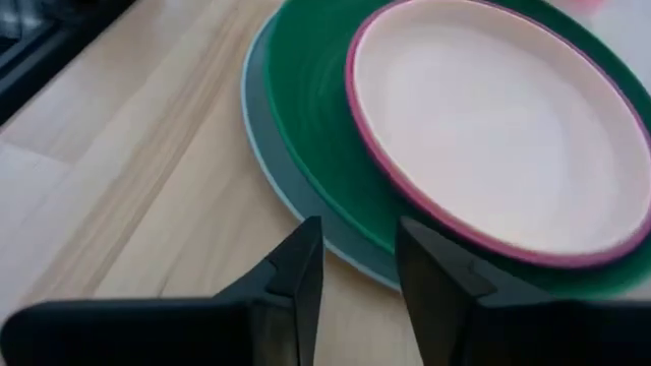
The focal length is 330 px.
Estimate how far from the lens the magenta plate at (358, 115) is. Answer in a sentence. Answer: It's roughly 162 millimetres from the lens.
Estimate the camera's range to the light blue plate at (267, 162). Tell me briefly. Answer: 161 millimetres.
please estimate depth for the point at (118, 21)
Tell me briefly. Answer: Roughly 213 millimetres.
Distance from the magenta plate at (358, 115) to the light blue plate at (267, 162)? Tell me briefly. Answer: About 50 millimetres apart.
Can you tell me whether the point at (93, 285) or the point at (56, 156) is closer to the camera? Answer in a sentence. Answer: That's the point at (93, 285).
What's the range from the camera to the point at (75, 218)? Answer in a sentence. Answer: I'd say 152 millimetres.
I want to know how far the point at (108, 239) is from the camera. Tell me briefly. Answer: About 150 millimetres.
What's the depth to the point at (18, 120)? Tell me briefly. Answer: Roughly 169 millimetres.
